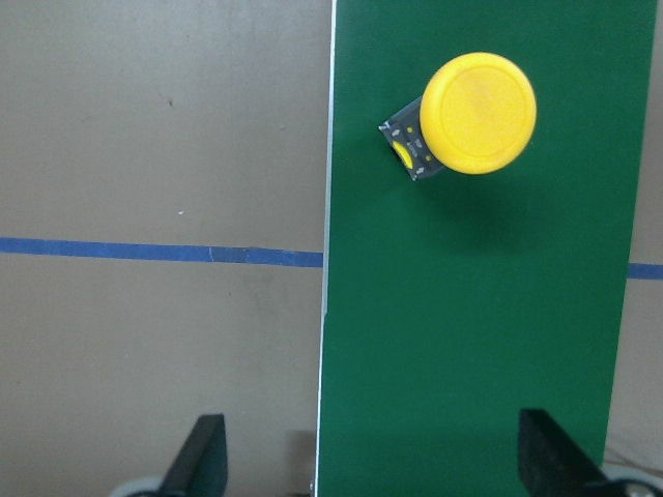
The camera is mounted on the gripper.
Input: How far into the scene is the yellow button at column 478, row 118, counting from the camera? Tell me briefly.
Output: The camera sees the yellow button at column 478, row 118 at a depth of 160 mm.
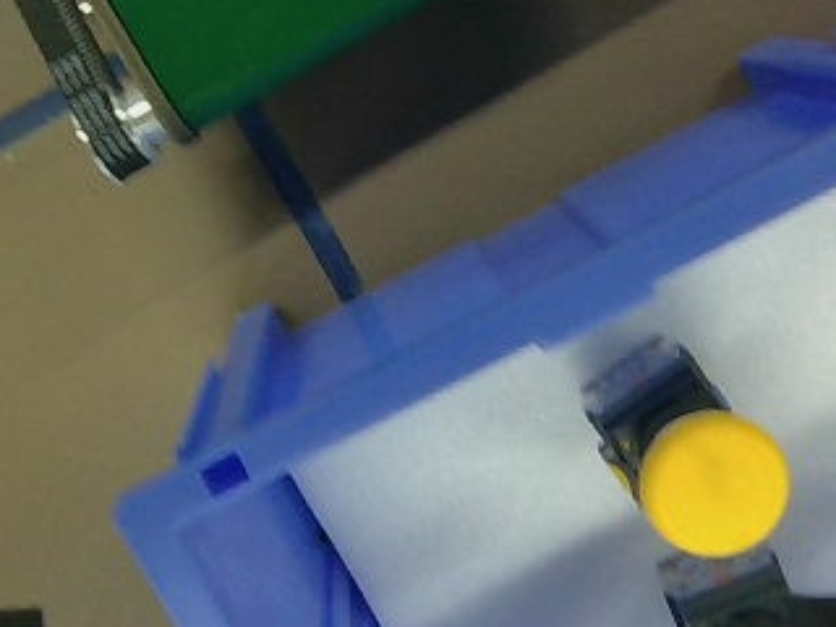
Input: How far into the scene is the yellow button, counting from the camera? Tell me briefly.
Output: The camera sees the yellow button at a depth of 310 mm.
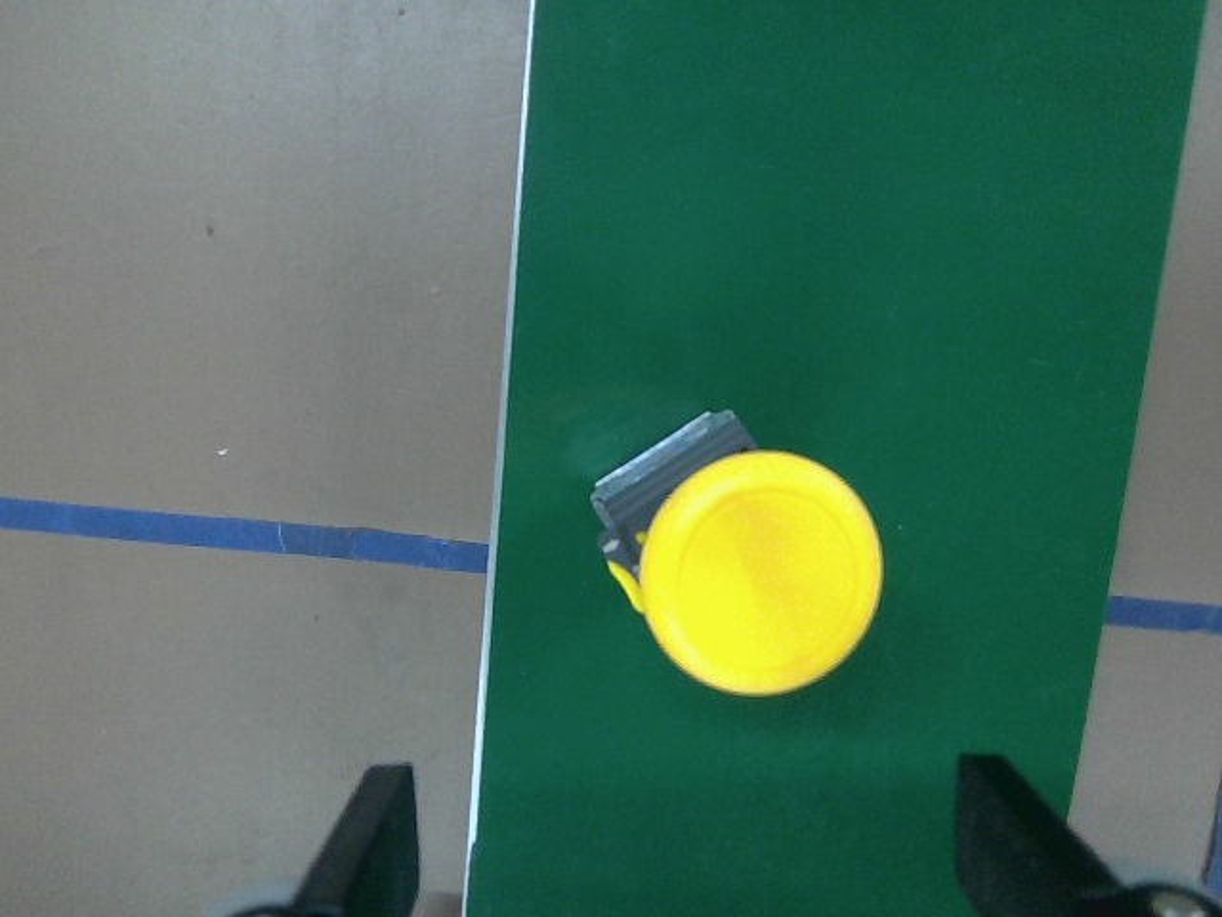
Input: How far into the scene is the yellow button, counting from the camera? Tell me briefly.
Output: The camera sees the yellow button at a depth of 156 mm.
